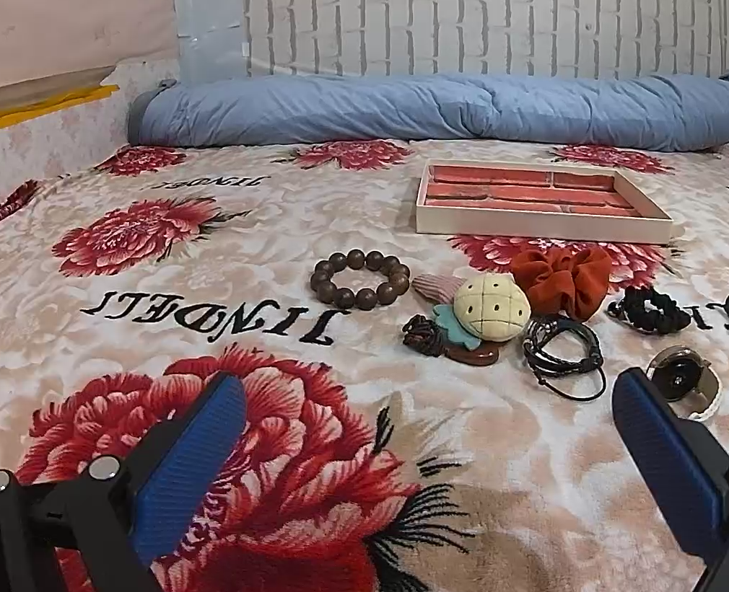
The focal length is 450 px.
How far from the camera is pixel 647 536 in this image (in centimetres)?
16.0

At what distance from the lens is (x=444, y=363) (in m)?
0.318

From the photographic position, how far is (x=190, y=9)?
49.28 inches

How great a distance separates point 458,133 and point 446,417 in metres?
0.894

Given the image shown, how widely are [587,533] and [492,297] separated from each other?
0.635ft

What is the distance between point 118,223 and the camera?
0.614 meters

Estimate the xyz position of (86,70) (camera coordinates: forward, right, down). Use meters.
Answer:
(0.880, -0.744, -0.545)

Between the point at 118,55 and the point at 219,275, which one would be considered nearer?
the point at 219,275

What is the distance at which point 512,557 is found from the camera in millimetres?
169

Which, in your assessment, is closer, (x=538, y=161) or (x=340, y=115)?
(x=538, y=161)

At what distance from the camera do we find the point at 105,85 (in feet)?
3.161

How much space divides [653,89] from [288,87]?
1001 mm

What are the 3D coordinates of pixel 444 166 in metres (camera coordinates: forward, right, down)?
(0.703, 0.130, -0.213)

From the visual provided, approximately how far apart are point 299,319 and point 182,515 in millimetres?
299

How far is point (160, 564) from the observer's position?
6.78 inches

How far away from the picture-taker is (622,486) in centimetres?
19.3

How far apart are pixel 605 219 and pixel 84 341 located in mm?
566

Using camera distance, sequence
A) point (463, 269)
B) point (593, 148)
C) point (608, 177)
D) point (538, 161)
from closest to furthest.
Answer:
point (463, 269), point (608, 177), point (538, 161), point (593, 148)

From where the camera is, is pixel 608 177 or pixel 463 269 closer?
pixel 463 269

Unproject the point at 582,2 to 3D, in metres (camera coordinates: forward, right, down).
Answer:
(1.113, 0.698, -0.970)

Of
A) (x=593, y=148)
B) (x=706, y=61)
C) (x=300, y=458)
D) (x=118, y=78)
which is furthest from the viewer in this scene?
(x=706, y=61)

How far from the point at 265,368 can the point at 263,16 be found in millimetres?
1421

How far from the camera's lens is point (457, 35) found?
1247 mm
